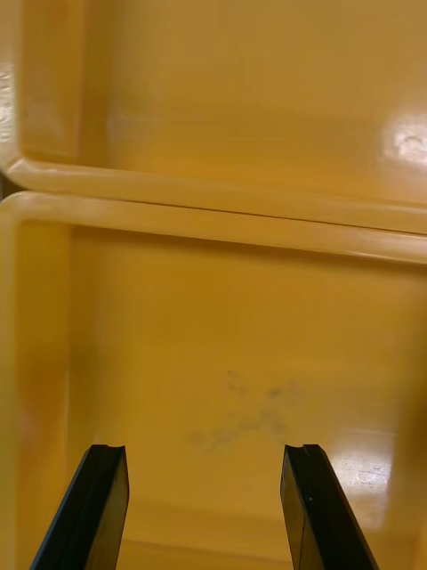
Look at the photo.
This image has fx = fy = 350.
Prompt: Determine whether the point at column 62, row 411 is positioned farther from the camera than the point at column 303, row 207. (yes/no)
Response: yes

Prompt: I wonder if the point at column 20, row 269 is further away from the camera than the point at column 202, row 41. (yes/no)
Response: no

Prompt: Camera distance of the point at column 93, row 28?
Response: 22.5 centimetres

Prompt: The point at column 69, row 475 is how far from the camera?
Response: 29.3 centimetres

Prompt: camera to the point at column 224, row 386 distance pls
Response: 27.1 centimetres

